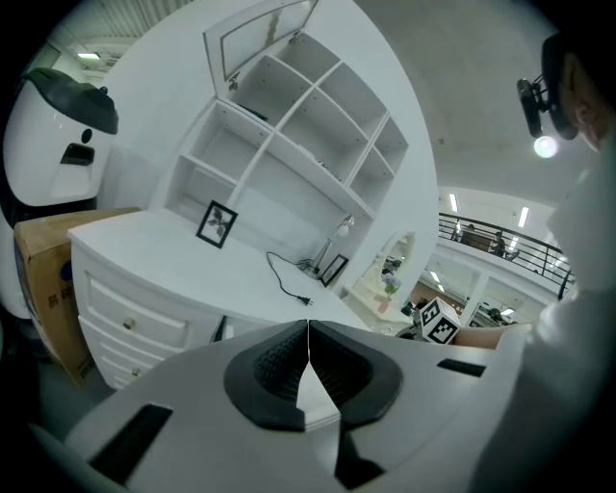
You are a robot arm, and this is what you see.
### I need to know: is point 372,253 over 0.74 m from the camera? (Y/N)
Y

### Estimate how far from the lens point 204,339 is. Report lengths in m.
0.260 m

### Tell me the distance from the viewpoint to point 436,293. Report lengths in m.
3.429 m

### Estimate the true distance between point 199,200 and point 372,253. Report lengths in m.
1.363 m

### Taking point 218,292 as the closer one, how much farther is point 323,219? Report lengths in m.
0.664 m

